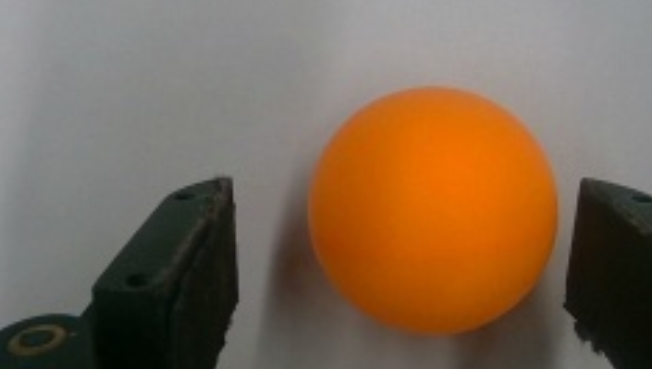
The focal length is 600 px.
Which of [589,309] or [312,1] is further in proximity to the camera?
[312,1]

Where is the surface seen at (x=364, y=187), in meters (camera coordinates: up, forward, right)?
(0.000, 0.091, 0.006)

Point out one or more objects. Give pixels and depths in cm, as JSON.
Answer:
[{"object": "ball", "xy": [434, 212], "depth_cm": 8.7}]

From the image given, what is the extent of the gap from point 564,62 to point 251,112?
0.068 metres

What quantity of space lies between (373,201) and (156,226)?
3.1 centimetres

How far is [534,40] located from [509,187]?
5.2cm

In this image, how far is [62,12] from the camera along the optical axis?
0.141 metres

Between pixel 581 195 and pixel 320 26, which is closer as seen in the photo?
pixel 581 195

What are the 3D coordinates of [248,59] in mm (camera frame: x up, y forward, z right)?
(28, 134, -17)

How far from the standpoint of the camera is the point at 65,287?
0.429 ft

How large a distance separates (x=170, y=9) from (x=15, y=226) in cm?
5.9

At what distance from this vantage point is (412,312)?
0.091 m

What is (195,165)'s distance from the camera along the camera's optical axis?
0.431 feet

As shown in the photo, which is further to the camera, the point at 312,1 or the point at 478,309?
the point at 312,1

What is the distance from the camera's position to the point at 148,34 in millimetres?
137

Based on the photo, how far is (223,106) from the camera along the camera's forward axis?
0.133 metres

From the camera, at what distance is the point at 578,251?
9.2 cm

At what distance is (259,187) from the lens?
129 millimetres
